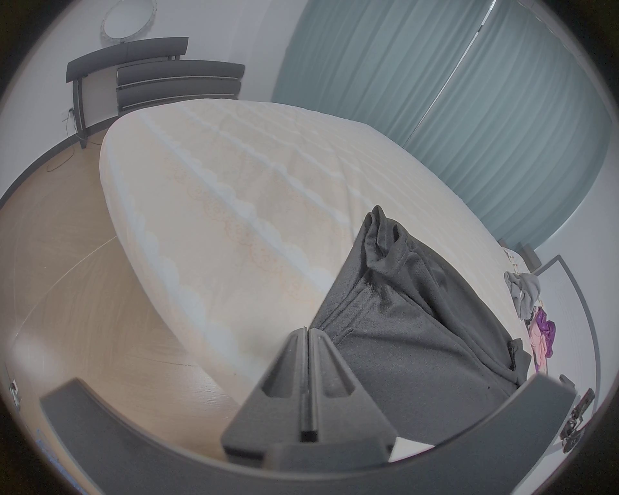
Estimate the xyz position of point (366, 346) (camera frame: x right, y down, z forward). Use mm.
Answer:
(40, 69, 103)

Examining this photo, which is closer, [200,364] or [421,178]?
[200,364]

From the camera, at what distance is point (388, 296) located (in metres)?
0.12

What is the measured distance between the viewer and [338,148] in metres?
0.33

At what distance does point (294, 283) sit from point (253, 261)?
3.2cm

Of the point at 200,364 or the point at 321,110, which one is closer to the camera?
the point at 200,364

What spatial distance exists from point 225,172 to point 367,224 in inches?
6.30

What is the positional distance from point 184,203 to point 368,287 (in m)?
0.17

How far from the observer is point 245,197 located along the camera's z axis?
14.4 centimetres

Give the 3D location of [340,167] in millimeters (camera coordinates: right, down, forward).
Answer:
(52, -134, 260)

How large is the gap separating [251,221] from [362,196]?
168 millimetres

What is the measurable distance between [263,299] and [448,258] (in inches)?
11.84

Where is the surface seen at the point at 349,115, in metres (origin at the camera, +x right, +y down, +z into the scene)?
(0.412, -1.343, 1.404)

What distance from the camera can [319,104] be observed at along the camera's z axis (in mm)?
1521

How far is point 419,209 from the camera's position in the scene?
306 millimetres

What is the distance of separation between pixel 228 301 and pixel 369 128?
1.27 m

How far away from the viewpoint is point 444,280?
0.16 metres

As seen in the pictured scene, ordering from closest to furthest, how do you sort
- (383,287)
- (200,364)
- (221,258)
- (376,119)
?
(200,364) < (221,258) < (383,287) < (376,119)

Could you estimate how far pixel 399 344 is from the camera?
10.9cm

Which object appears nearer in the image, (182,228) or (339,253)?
(182,228)

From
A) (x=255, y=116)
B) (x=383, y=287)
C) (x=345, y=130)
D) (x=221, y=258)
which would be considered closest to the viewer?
(x=221, y=258)

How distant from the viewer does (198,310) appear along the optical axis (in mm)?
86

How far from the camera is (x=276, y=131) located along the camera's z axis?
0.27 m
